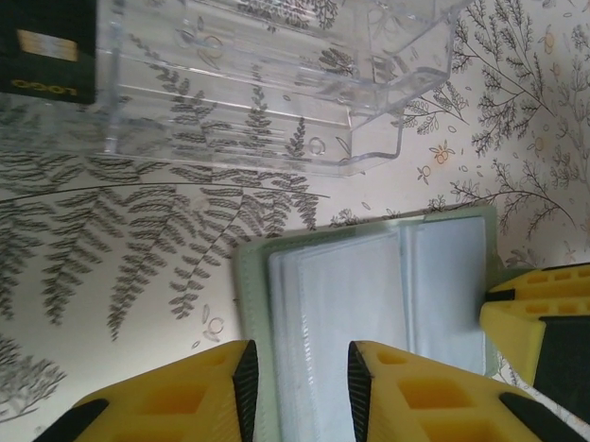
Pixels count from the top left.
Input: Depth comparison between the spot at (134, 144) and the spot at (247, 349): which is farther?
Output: the spot at (134, 144)
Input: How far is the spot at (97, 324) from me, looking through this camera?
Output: 122 mm
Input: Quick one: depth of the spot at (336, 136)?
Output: 164 mm
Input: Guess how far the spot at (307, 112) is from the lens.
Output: 156 mm
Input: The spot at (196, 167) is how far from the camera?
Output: 135 mm
